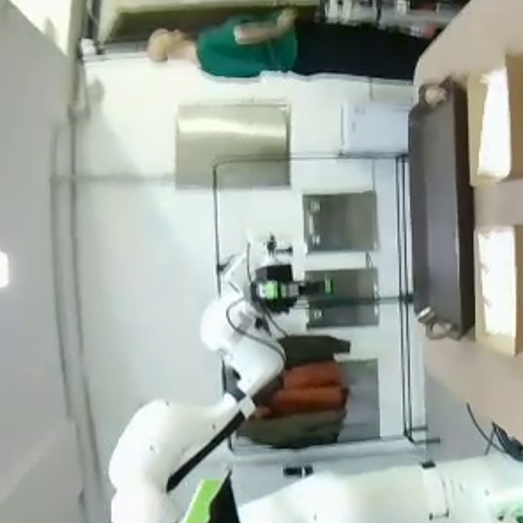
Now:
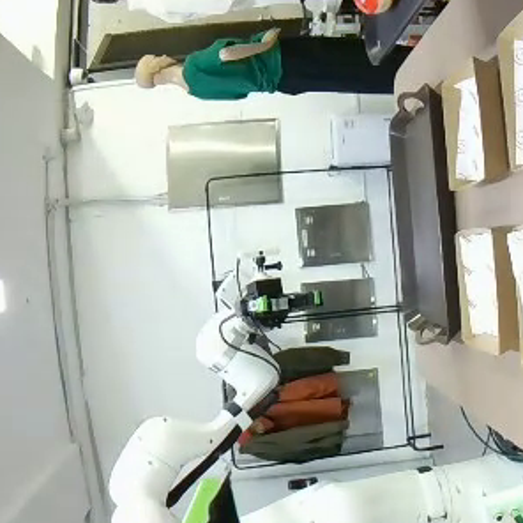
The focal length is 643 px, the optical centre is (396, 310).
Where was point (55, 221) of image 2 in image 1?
[60, 196]
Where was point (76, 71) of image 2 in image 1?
[88, 43]
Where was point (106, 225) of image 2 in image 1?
[113, 202]
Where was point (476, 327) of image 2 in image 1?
[490, 326]
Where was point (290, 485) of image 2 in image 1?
[285, 472]
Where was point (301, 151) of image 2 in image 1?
[311, 136]
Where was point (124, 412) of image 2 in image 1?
[123, 392]
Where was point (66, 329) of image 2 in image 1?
[67, 305]
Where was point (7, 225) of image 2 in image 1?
[13, 198]
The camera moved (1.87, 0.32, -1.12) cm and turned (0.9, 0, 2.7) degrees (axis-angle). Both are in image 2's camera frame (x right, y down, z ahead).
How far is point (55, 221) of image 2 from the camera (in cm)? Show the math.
Match in image 1: (60, 196)
Lens distortion: too large to triangulate
Estimated depth ≈ 372.1 cm
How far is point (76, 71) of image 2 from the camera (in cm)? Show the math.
Match in image 1: (88, 43)
Lens distortion: too large to triangulate
Estimated depth ≈ 401.6 cm
